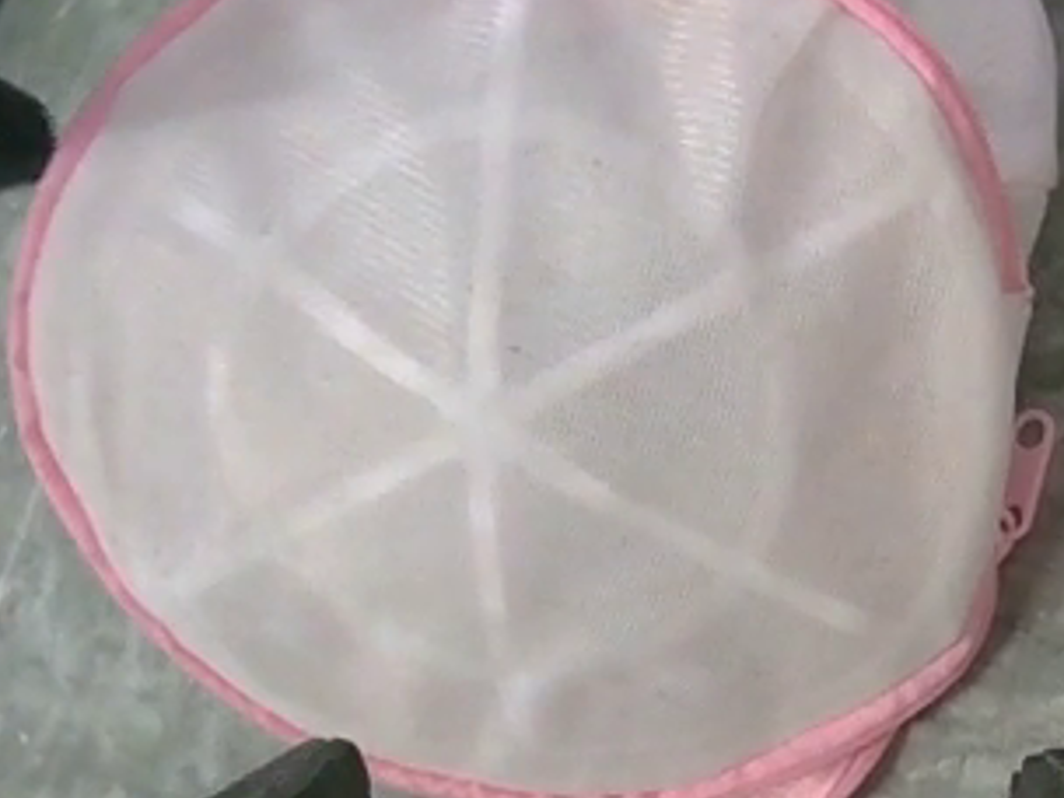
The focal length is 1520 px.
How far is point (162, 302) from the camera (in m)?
0.232
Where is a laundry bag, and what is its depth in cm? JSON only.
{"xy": [519, 299], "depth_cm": 21.5}
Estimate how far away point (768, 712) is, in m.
0.235
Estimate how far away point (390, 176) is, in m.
0.216
